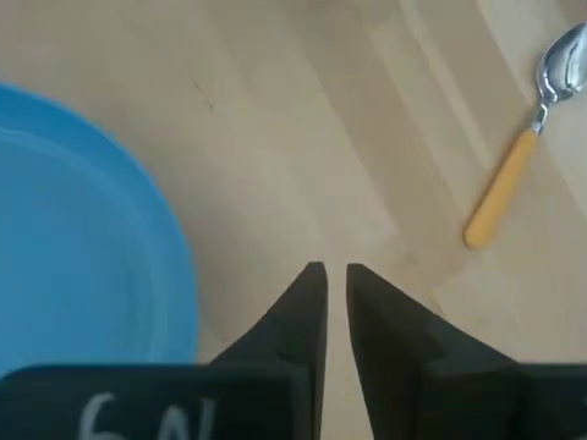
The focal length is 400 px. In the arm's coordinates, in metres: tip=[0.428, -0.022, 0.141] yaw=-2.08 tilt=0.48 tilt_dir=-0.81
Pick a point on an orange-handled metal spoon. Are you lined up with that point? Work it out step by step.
Orange-handled metal spoon: at (570, 60)
Spot straight below the gripper: (287, 272)
Offset right in the image ≈ 0.206 m
Offset up in the image ≈ 0.155 m
Image right, in the arm's axes = (cos(yaw), sin(yaw)) = (cos(-2.08), sin(-2.08)) = (-0.487, -0.873)
Image up, in the arm's axes = (-sin(yaw), cos(yaw)) = (0.873, -0.487)
Move = offset right × image right + offset up × image up = 0.206 × (-0.487, -0.873) + 0.155 × (0.873, -0.487) = (0.035, -0.255) m
Target = tip + move = (0.428, -0.022) + (0.035, -0.255) = (0.463, -0.277) m
Length of the move = √(0.035² + (-0.255)²) = 0.257 m
Lined up (within 0.02 m)? 0.257 ≥ 0.02, so no
